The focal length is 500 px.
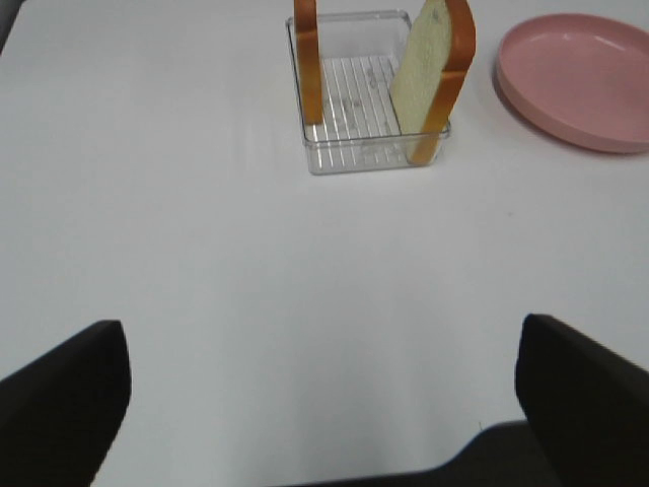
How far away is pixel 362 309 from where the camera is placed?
0.39 metres

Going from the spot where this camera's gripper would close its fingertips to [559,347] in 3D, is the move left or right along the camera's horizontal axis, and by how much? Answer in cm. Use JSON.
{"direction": "right", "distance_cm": 4.8}

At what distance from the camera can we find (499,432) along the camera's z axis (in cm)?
34.0

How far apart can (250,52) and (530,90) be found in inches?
12.17

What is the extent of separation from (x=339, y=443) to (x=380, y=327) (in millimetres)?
89

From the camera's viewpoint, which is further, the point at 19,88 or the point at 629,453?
the point at 19,88

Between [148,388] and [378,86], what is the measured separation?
1.220ft

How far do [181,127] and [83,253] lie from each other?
0.515 ft

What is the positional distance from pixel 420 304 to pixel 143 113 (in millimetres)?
330

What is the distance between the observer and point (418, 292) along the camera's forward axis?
1.310 feet

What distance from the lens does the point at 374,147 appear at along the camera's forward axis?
0.44m

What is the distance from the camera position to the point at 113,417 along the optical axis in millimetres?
111

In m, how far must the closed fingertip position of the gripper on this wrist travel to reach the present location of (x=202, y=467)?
0.25

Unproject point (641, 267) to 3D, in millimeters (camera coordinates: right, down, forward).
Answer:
(265, 38, 419)

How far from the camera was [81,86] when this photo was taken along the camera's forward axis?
0.53 meters

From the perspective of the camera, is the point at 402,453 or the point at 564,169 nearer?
the point at 402,453

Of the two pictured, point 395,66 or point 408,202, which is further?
point 395,66

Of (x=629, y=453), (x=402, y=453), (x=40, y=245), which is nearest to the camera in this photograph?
(x=629, y=453)

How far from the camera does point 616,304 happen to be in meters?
0.40

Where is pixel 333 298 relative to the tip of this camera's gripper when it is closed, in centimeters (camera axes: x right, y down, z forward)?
(0.8, 2.9, 27.2)

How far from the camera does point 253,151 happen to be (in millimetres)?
481

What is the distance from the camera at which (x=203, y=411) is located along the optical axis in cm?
34.2

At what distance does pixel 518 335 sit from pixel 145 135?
37.8 cm

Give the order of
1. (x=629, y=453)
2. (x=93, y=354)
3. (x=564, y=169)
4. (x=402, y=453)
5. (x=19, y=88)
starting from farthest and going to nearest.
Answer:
(x=19, y=88) → (x=564, y=169) → (x=402, y=453) → (x=93, y=354) → (x=629, y=453)

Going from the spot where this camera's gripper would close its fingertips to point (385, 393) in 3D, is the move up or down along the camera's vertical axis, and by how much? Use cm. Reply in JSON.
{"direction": "down", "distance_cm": 8.9}

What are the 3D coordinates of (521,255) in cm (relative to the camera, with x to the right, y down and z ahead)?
(16.7, 2.8, 42.3)

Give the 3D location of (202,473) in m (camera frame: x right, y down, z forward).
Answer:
(-0.076, 0.160, 0.320)
